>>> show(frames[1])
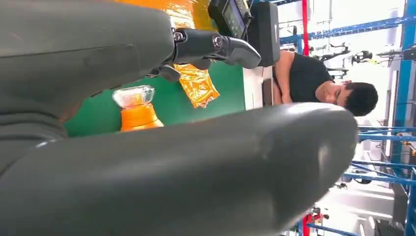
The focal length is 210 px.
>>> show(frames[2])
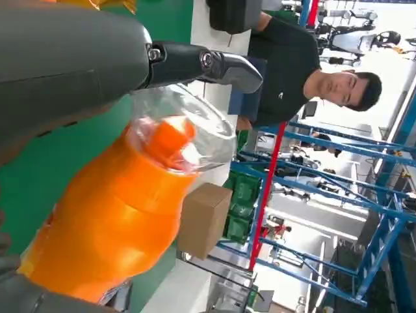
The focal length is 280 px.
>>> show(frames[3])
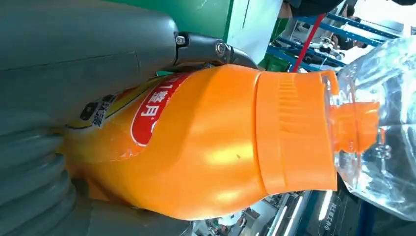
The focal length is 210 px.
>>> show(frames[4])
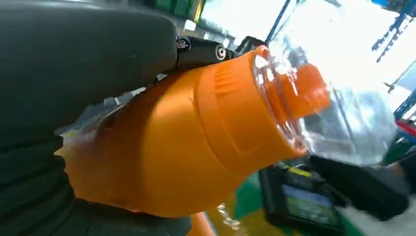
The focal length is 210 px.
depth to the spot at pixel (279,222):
410mm.
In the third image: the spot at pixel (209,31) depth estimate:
646mm.
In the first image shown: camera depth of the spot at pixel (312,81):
1347mm.
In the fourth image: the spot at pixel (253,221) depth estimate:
400mm.
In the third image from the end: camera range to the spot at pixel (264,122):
1490mm.
